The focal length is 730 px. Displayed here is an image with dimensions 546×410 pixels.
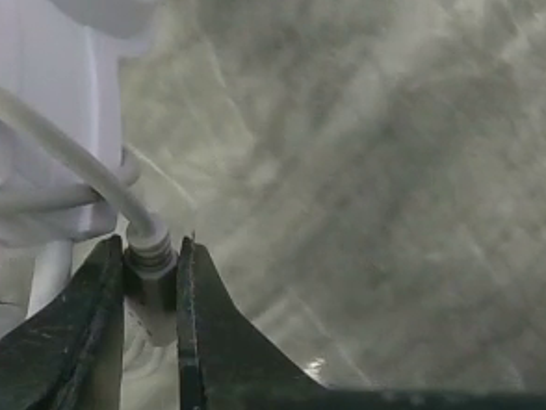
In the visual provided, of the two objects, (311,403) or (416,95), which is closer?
(311,403)

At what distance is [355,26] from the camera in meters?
0.185

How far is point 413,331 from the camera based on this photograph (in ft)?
0.558

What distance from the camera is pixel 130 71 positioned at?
0.700 feet

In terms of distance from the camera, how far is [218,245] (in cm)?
19.4

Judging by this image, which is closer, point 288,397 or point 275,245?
point 288,397

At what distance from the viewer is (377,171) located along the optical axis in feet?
0.583

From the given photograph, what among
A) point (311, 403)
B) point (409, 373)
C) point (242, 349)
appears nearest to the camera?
point (311, 403)

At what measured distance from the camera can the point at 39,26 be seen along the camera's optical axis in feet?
0.430

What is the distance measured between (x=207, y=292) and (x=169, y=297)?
0.137ft

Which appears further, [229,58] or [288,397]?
[229,58]

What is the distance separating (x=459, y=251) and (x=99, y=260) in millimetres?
81

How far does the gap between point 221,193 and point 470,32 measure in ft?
0.239

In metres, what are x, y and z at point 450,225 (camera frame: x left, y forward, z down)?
(-0.039, 0.169, 0.004)

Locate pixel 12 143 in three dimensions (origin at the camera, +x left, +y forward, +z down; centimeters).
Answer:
(4.5, 12.2, -1.1)

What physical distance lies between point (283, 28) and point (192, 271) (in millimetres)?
89

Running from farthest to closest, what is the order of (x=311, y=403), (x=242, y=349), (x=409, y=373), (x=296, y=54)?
1. (x=296, y=54)
2. (x=409, y=373)
3. (x=242, y=349)
4. (x=311, y=403)

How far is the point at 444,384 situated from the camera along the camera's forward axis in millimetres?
166

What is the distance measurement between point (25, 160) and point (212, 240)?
77 millimetres

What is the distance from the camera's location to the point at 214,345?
9.4 cm

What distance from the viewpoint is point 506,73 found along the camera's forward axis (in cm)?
16.8

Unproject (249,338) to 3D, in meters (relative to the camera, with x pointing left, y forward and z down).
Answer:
(0.003, 0.097, 0.017)

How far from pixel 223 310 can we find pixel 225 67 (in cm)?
10.6
